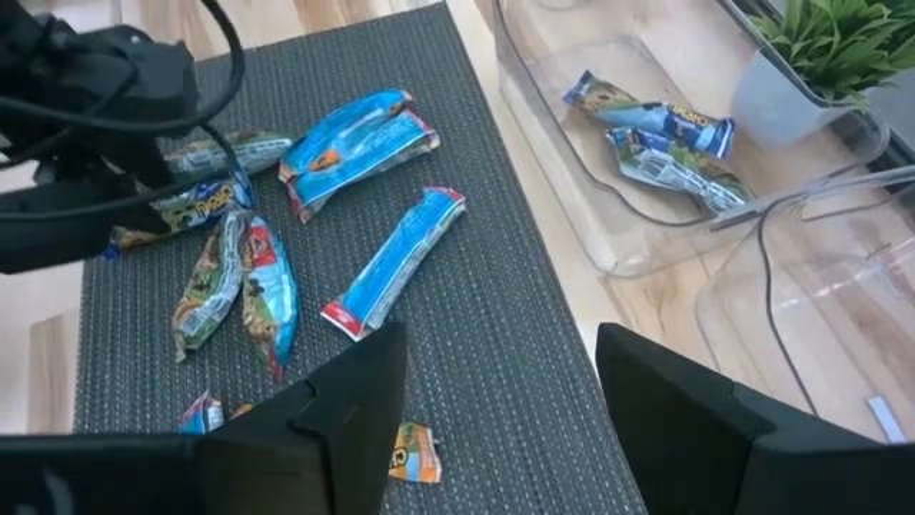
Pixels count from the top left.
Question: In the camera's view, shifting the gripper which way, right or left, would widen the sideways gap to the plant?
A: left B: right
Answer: A

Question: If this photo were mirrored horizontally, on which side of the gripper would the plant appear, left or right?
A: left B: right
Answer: A

